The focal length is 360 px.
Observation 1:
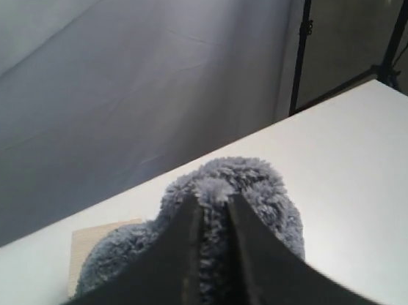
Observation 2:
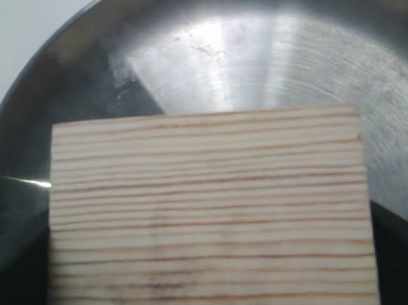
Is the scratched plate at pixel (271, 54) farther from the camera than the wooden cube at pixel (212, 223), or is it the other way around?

the scratched plate

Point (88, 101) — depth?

0.182 meters

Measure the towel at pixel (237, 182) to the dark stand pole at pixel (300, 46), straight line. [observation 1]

1.129 meters

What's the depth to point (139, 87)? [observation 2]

0.178 meters

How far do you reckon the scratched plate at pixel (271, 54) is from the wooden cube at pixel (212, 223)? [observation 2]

0.113 meters

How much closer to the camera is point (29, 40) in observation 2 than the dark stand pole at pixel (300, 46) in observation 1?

0.957 meters

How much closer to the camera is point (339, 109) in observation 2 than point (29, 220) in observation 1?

0.944 meters

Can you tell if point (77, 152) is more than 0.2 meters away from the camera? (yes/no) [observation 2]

no

